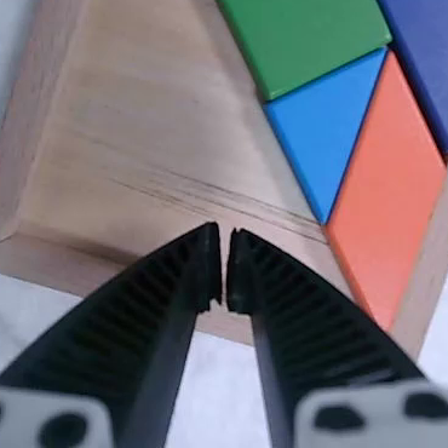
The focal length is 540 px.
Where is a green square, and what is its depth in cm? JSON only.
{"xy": [300, 0], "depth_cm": 13.3}
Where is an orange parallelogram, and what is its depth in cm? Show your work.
Pixel: (390, 194)
Edge pixels: (346, 176), (434, 207)
Apparent size = sqrt((434 - 346)^2 + (207 - 176)^2) = 93 px
Physical size: about 2.4 cm
Distance from the camera = focal length * physical size / apparent size = 540 * 2.4 / 93 = 13.9 cm
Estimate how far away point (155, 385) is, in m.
0.089
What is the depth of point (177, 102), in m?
0.140
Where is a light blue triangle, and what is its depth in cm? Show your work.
Pixel: (328, 127)
Edge pixels: (267, 105), (356, 136)
Apparent size = sqrt((356 - 267)^2 + (136 - 105)^2) = 94 px
Physical size: about 2.4 cm
Distance from the camera = focal length * physical size / apparent size = 540 * 2.4 / 94 = 13.8 cm
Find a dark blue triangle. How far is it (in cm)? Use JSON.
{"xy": [438, 0], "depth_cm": 13.6}
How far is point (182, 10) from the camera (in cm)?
14.0
